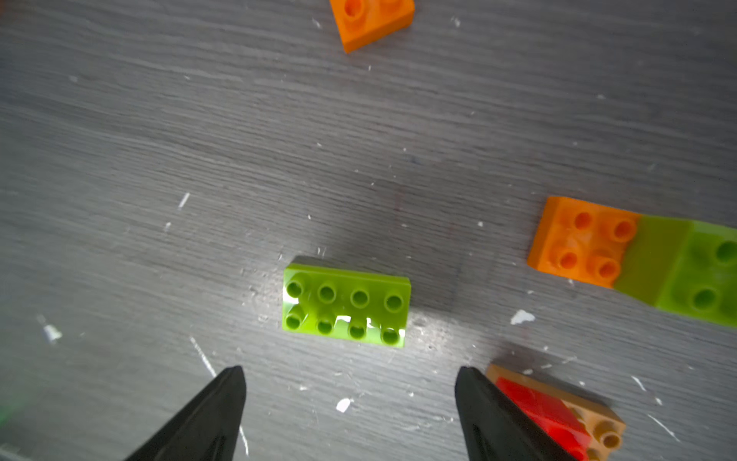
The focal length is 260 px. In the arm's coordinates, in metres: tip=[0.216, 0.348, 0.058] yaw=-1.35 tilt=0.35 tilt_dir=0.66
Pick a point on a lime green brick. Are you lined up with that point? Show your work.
Lime green brick: pixel (346, 304)
Going straight down, the gripper lands at: (368, 338)
Gap right in the picture ≈ -0.011 m
Gap up in the picture ≈ 0.016 m
Picture right, in the arm's axes = (cos(yaw), sin(yaw)) = (cos(-1.35), sin(-1.35)) = (0.219, -0.976)
Picture up, in the arm's axes = (-sin(yaw), cos(yaw)) = (0.976, 0.219)
Move = gap right * picture right + gap up * picture up = -0.011 * (0.219, -0.976) + 0.016 * (0.976, 0.219) = (0.013, 0.014) m
Goal = tip + move = (0.216, 0.348) + (0.013, 0.014) = (0.229, 0.362) m
Length of the move = sqrt(0.013^2 + 0.014^2) = 0.019 m
Lined up (within 0.02 m)? 0.019 < 0.02, so yes
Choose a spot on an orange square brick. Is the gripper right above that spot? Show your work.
Orange square brick: pixel (584, 236)
Going straight down, the gripper lands at: (368, 338)
Gap right in the picture ≈ 0.089 m
Gap up in the picture ≈ 0.047 m
Picture right, in the arm's axes = (cos(yaw), sin(yaw)) = (cos(-1.35), sin(-1.35)) = (0.219, -0.976)
Picture up, in the arm's axes = (-sin(yaw), cos(yaw)) = (0.976, 0.219)
Move = gap right * picture right + gap up * picture up = 0.089 * (0.219, -0.976) + 0.047 * (0.976, 0.219) = (0.065, -0.077) m
Goal = tip + move = (0.216, 0.348) + (0.065, -0.077) = (0.281, 0.271) m
Length of the move = sqrt(0.065^2 + (-0.077)^2) = 0.101 m
Lined up (within 0.02 m)? 0.101 >= 0.02, so no
